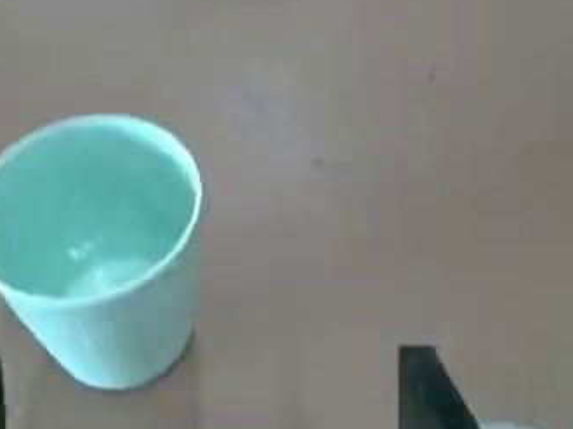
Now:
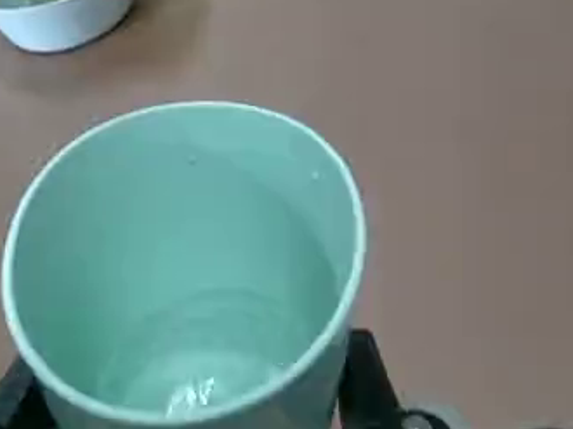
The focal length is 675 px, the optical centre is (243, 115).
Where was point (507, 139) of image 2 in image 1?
out of view
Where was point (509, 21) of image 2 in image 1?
out of view
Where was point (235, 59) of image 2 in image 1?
out of view
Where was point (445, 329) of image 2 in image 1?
out of view
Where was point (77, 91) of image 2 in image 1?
out of view
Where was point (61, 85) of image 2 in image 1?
out of view
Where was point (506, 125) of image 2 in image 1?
out of view
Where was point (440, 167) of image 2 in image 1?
out of view
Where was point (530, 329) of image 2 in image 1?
out of view
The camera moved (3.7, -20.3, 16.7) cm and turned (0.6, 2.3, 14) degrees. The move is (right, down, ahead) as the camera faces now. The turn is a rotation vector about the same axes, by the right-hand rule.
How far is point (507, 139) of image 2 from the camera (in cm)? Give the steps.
In image 1: out of view, so can't triangulate
Estimated depth ≈ 34.3 cm
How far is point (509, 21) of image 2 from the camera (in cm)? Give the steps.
In image 1: out of view, so can't triangulate
Estimated depth ≈ 40.7 cm
